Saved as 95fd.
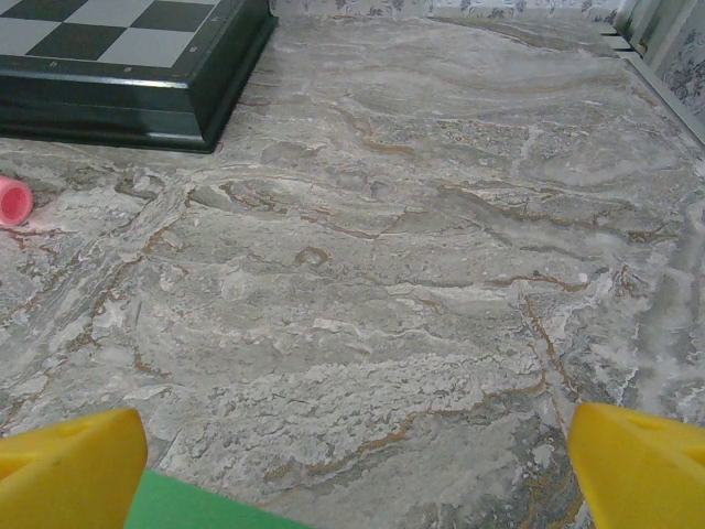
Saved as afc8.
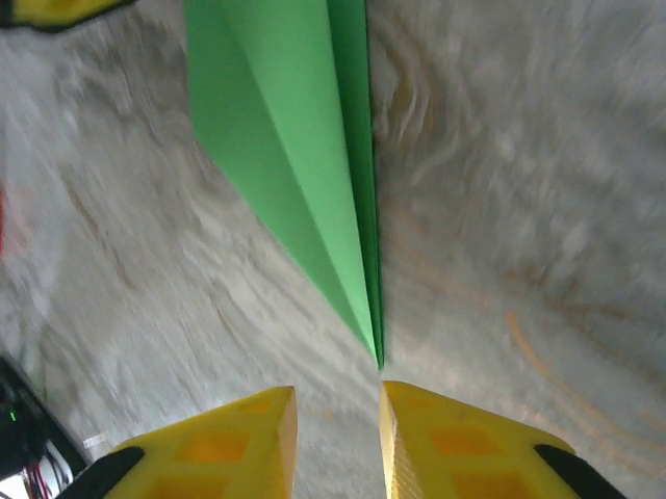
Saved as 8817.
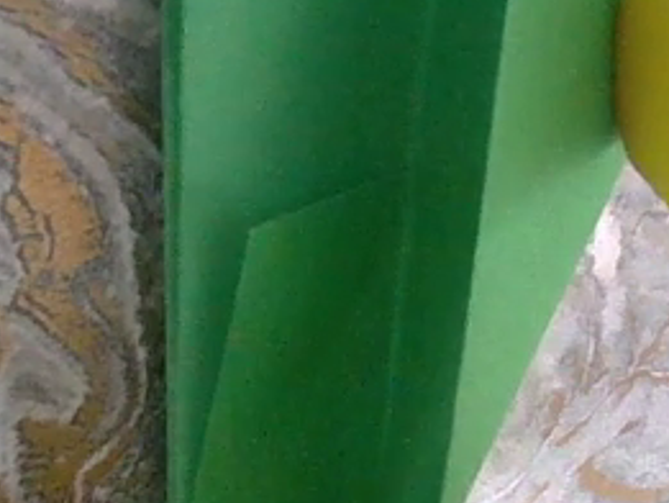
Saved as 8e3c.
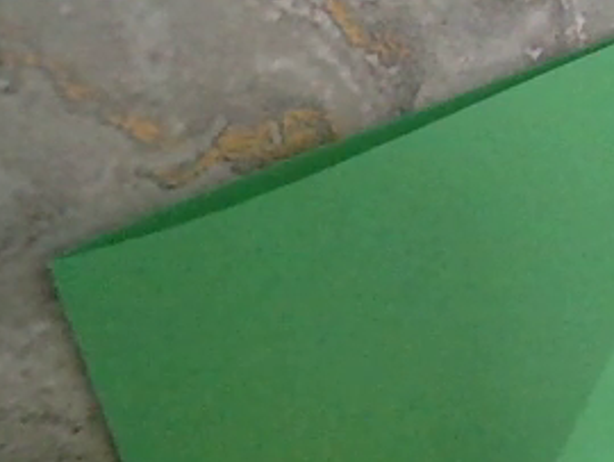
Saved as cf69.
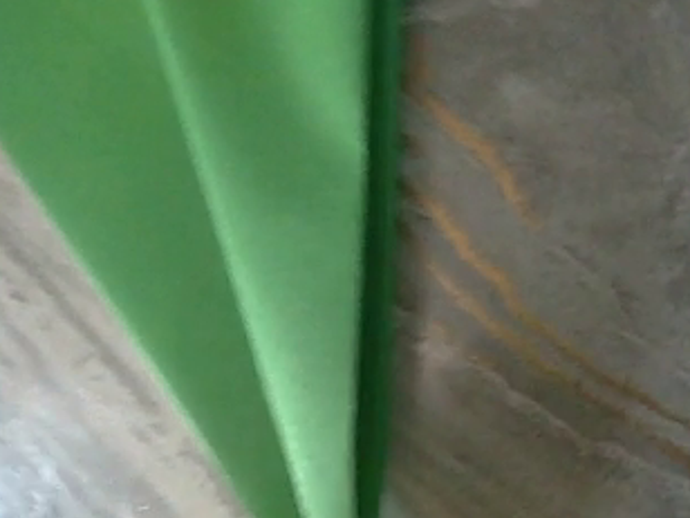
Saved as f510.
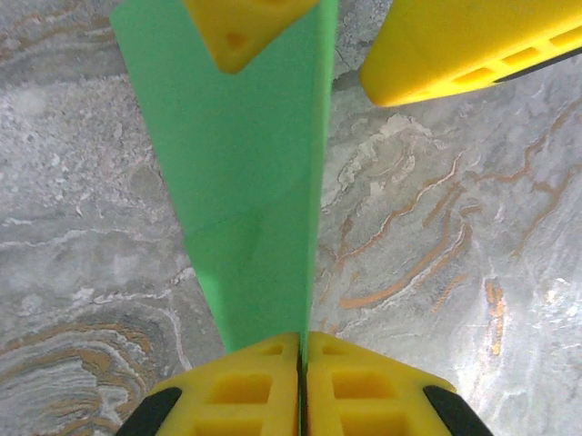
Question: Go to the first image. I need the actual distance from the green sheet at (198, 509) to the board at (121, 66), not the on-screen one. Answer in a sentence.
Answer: The estimated distance from the board at (121, 66) to the green sheet at (198, 509) is 0.213m.

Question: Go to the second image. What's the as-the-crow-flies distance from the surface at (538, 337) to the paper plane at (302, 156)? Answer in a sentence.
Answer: The real-world distance between the surface at (538, 337) and the paper plane at (302, 156) is approximately 0.102m.

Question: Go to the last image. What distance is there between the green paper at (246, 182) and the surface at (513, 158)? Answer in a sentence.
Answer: Going straight from the green paper at (246, 182) to the surface at (513, 158) covers 0.100m.

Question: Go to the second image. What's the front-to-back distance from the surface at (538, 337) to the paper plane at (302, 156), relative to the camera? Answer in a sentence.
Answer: Seen from the camera, the paper plane at (302, 156) lies further off than the surface at (538, 337) by about 0.042m.

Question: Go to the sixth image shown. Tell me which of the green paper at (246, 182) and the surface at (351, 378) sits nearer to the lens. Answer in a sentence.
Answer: Of the green paper at (246, 182) and the surface at (351, 378), the one in front from the camera's view is the surface at (351, 378).

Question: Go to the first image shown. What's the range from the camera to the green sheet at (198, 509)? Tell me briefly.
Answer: The green sheet at (198, 509) is at a depth of 0.133m.

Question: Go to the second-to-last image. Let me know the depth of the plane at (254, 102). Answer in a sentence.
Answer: The camera sees the plane at (254, 102) at a depth of 0.093m.

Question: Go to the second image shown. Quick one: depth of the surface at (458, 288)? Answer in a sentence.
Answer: The photo places the surface at (458, 288) at a depth of 0.127m.

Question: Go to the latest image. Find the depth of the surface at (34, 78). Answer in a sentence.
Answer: The z-distance from the camera to the surface at (34, 78) is 0.132m.

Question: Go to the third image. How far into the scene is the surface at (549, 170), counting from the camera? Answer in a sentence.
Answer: Looking through the camera, the surface at (549, 170) is about 0.089m away.

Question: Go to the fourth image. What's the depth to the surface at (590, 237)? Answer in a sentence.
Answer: The camera sees the surface at (590, 237) at a depth of 0.087m.

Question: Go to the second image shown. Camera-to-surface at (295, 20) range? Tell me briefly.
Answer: The depth of the surface at (295, 20) is 0.151m.

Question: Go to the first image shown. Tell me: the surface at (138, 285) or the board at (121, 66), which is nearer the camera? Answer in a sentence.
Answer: In the comparison between the surface at (138, 285) and the board at (121, 66), the closer to the camera is the surface at (138, 285).

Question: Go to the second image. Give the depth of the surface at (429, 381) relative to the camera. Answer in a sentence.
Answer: Along the camera's viewing axis, the surface at (429, 381) is 0.137m out.

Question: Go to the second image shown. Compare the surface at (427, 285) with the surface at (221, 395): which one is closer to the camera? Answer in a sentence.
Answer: Between the surface at (221, 395) and the surface at (427, 285), the nearer to the camera turns out to be the surface at (427, 285).

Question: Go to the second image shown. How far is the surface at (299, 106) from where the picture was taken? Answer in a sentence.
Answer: In camera coordinates, the surface at (299, 106) has a depth of 0.155m.

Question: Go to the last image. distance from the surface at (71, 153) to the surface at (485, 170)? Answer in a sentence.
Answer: The actual distance between the surface at (71, 153) and the surface at (485, 170) is close to 0.148m.

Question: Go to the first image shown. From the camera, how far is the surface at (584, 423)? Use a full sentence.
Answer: The distance from the camera to the surface at (584, 423) comes out to 0.089m.

